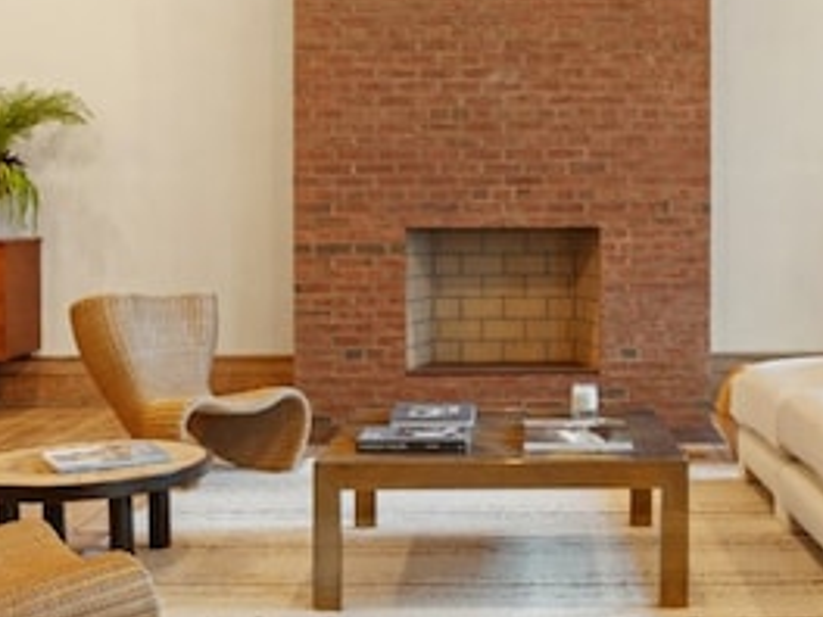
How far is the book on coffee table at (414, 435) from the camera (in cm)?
370.1
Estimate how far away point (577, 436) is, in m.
3.89
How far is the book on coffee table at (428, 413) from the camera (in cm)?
405.9
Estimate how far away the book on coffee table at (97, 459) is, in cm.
382.0
